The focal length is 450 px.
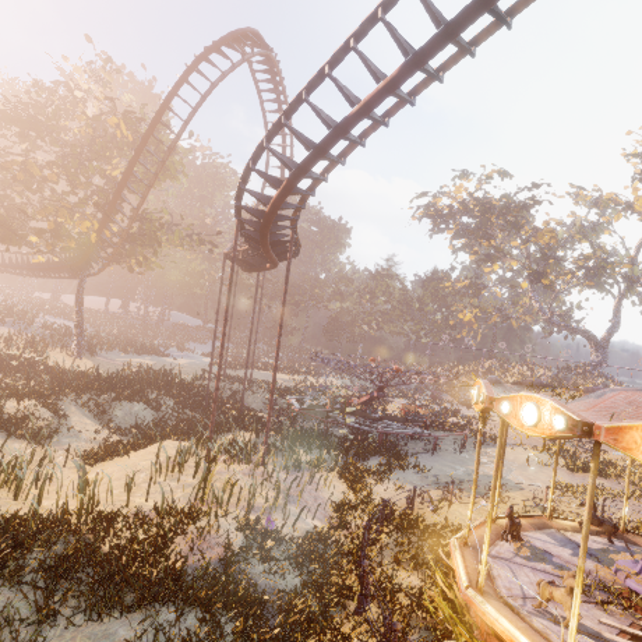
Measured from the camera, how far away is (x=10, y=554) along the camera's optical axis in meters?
8.48

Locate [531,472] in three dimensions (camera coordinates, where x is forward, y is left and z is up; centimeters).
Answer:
(2189, -1064, -768)

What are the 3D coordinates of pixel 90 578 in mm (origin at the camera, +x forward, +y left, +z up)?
(8742, 4482, -5033)

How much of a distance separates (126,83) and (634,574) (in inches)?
3503

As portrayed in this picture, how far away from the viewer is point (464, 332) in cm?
6106

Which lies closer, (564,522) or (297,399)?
(564,522)

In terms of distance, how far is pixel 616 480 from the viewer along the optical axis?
72.2 feet

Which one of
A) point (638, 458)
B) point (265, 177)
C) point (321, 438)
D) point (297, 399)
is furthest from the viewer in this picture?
point (297, 399)

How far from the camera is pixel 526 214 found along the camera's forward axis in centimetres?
7403

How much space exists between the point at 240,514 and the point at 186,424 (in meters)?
13.1

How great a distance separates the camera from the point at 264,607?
9.03m

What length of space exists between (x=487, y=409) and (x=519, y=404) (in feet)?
3.47

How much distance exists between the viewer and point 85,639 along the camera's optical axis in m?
7.02

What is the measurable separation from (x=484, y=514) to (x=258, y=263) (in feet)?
52.9

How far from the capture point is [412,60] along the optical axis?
33.6ft

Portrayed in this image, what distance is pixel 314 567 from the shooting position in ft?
36.7

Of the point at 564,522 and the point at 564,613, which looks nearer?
the point at 564,613

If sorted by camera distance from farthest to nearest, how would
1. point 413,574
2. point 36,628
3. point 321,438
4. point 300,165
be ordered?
point 321,438 > point 300,165 > point 413,574 > point 36,628

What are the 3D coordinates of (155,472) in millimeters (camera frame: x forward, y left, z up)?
(13360, 4889, -4526)

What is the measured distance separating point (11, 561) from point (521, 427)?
9.57 m

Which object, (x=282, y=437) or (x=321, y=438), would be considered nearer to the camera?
(x=282, y=437)

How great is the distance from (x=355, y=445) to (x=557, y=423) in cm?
1653

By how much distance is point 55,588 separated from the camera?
8.19 m
